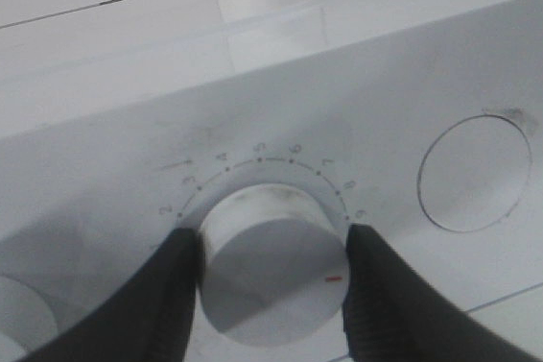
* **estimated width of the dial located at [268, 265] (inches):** 1.3
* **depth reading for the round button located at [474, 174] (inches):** 5.3
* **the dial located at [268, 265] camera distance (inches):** 4.2
